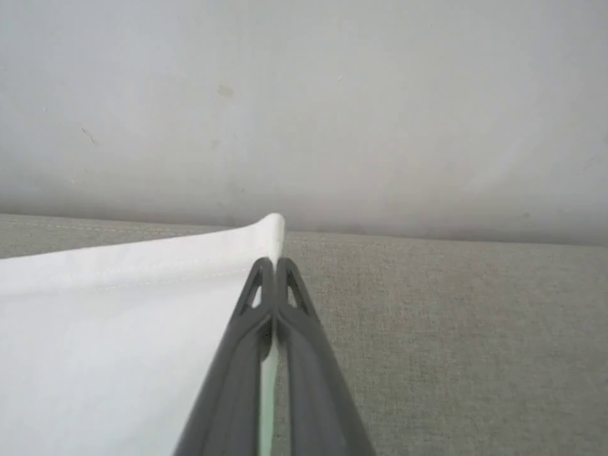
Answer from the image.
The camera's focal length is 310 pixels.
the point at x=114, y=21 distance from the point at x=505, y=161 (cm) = 27.4
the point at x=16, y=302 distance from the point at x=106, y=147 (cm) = 13.2
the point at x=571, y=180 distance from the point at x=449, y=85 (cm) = 15.4
